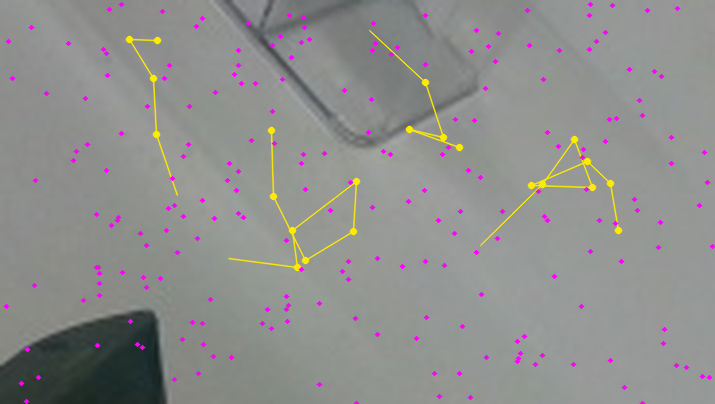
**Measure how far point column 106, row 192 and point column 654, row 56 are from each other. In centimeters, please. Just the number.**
20.7

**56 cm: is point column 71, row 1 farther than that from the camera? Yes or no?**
No

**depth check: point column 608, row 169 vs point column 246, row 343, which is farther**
point column 608, row 169

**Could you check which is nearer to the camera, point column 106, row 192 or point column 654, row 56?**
point column 106, row 192

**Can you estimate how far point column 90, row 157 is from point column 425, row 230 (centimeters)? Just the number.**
8.3

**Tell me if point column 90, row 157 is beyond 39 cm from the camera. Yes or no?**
No

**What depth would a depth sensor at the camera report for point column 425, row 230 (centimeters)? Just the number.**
22.8

